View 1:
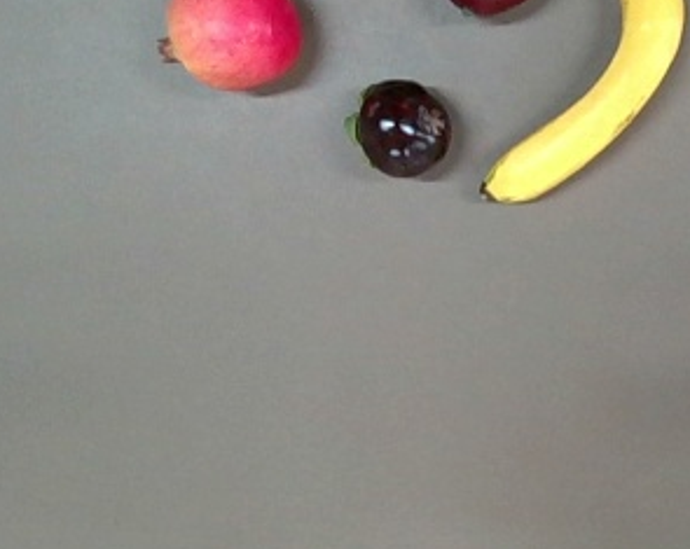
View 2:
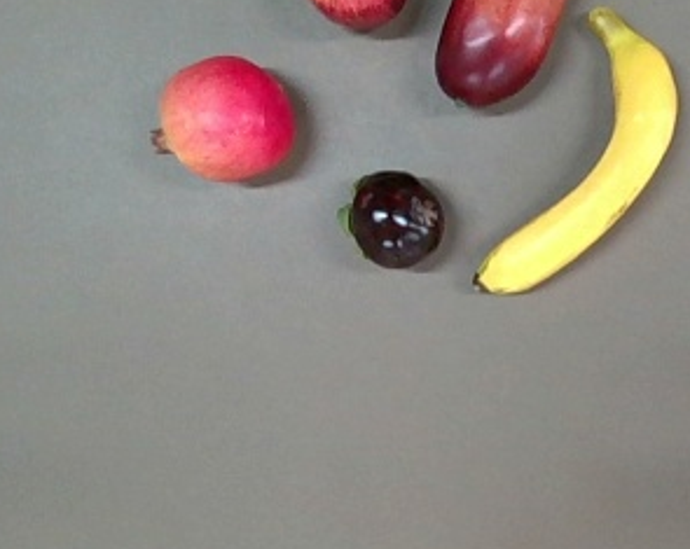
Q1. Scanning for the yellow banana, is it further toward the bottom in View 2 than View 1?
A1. yes

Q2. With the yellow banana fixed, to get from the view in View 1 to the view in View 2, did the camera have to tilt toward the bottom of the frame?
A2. no

